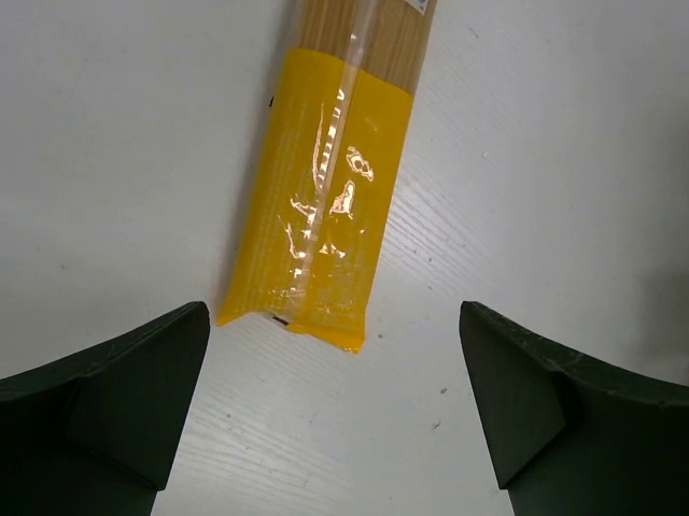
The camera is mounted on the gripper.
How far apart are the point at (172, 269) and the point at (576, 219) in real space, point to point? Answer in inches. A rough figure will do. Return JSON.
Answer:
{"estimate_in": 12}
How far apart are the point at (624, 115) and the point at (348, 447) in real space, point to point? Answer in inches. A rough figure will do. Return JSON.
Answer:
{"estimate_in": 14}
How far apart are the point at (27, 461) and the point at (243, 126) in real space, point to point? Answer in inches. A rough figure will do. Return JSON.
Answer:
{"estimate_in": 8}
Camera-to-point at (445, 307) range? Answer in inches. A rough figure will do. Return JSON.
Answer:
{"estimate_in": 12}
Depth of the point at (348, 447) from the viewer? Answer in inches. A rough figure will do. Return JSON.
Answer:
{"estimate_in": 11}
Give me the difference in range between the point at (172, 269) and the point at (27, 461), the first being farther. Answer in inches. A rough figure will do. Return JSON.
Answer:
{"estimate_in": 6}
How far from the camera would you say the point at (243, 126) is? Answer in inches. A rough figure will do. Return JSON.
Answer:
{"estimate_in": 9}
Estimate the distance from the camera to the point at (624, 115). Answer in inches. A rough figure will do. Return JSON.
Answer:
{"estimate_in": 14}
